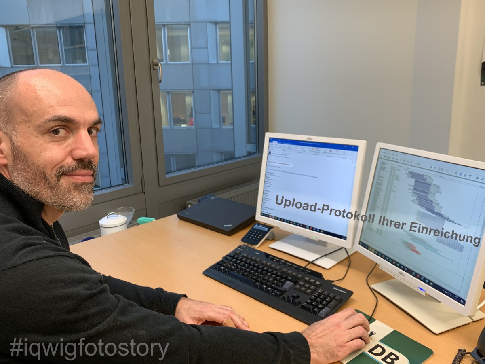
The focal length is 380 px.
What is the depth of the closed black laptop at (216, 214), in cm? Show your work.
Edges: (177, 215), (255, 208)
Physical span ≈ 37.8 cm
Span in the image = √((255 - 177)² + (215 - 208)²) = 78 px
Depth = focal length · physical span / span in the image = 380 · 37.8 / 78 = 184.2 cm
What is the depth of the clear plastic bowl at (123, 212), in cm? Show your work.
Edges: (110, 210), (130, 222)
Physical span ≈ 12.8 cm
Span in the image = √((130 - 110)² + (222 - 210)²) = 23 px
Depth = focal length · physical span / span in the image = 380 · 12.8 / 23 = 211.5 cm
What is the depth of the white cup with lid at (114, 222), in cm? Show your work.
Edges: (99, 224), (127, 224)
Physical span ≈ 13.3 cm
Span in the image = 127 - 99 = 28 px
Depth = focal length · physical span / span in the image = 380 · 13.3 / 28 = 180.5 cm
